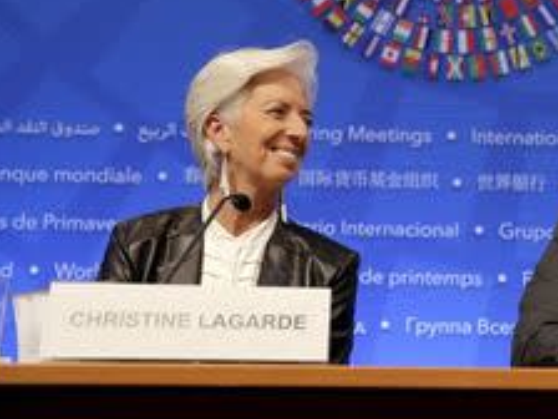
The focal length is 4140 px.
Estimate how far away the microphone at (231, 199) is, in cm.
654.6
